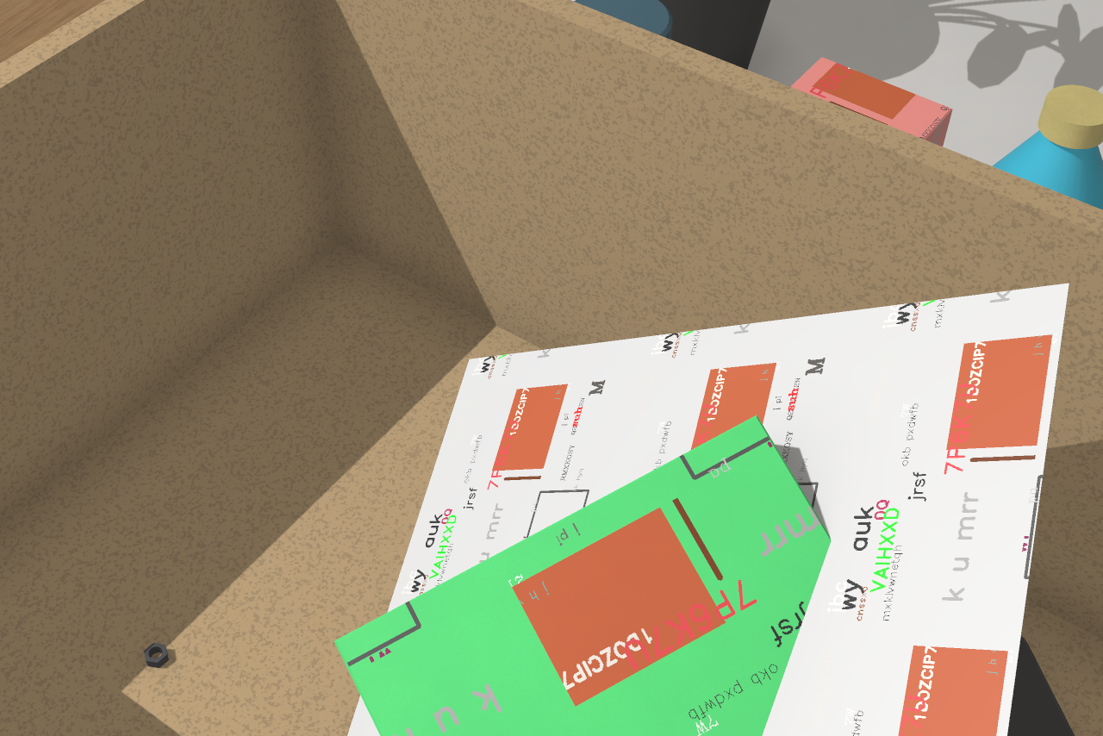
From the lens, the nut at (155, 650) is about 63.8 centimeters away.
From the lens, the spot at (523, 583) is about 48.3 centimeters away.
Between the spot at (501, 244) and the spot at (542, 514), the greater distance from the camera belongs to the spot at (501, 244).
